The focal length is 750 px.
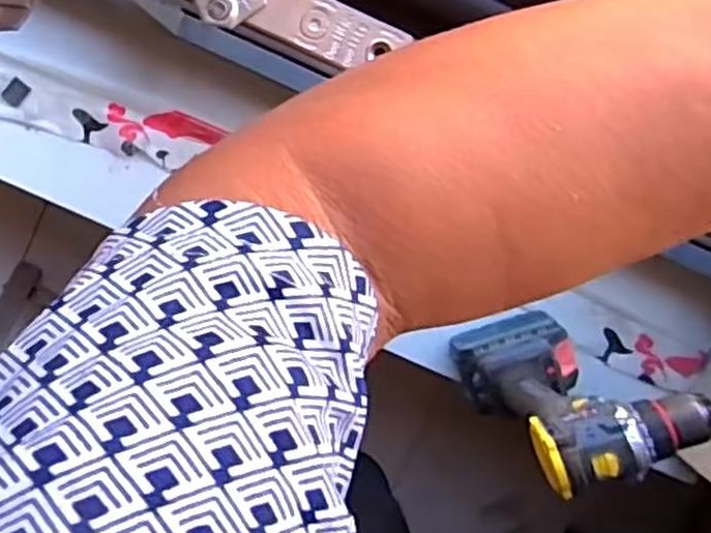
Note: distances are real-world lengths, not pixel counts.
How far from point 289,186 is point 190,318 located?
4.6 cm

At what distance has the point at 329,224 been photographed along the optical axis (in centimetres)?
19.9

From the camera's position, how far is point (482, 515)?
4.837 feet

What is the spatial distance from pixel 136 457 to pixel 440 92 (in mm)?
121

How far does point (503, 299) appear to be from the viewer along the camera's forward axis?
0.238 meters

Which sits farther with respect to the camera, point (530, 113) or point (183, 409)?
point (530, 113)

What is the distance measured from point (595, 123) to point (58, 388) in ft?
0.484

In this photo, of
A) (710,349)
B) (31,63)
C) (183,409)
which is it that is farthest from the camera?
(710,349)

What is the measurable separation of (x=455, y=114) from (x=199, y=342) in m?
0.090

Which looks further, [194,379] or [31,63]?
[31,63]

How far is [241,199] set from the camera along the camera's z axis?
195 millimetres

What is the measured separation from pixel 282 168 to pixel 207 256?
3.4cm

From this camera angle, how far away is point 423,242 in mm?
206

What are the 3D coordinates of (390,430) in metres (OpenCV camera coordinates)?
(0.053, 0.290, 1.439)

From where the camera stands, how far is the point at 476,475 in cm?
145.8

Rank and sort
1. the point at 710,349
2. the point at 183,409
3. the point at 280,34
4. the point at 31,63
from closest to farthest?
the point at 183,409 → the point at 280,34 → the point at 31,63 → the point at 710,349

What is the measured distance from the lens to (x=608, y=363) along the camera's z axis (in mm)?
895

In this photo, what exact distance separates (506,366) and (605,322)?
0.519 feet

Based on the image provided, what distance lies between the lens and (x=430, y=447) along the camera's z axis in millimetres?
1450

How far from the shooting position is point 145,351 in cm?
16.5

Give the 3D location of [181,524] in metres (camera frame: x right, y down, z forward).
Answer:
(-0.035, 0.049, 0.149)

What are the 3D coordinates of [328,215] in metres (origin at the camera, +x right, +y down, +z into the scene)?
(-0.008, -0.014, 0.199)

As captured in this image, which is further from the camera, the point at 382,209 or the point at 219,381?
the point at 382,209
